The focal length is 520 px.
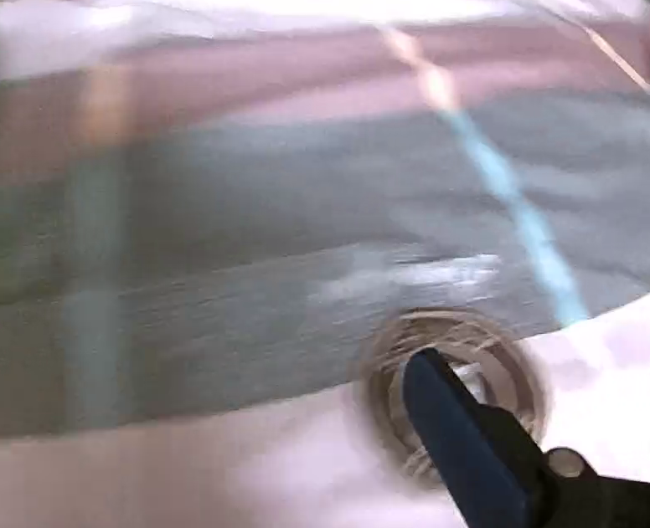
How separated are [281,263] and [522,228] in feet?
0.40

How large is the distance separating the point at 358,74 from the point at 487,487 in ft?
0.93

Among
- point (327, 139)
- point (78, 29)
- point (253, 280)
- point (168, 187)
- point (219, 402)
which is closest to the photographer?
point (219, 402)

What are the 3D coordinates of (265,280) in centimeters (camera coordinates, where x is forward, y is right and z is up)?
(21.6, -2.5, -0.7)

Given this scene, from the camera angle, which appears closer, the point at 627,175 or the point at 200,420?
the point at 200,420

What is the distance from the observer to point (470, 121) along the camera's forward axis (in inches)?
11.63

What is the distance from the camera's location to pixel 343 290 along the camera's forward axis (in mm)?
216

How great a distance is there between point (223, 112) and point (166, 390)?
16.6 cm

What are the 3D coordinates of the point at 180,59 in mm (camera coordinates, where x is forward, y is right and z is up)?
(316, -93, 137)

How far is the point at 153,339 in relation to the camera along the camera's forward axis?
0.19 metres

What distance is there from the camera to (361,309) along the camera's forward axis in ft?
0.69

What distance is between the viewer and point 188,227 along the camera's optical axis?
0.23 metres

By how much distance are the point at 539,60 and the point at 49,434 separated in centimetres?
39.1

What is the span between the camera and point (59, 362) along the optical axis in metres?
0.18

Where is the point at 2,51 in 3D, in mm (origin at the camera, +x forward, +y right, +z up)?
(334, -257, 174)

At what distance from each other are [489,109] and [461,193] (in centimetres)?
8.4

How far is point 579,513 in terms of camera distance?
0.215 ft

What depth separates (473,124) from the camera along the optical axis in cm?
29.4

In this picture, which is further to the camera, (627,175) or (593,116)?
(593,116)

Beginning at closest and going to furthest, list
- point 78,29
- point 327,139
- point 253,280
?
point 253,280
point 327,139
point 78,29

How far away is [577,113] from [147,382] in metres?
0.31

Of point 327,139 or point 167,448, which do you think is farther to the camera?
point 327,139

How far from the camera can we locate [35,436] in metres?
0.16
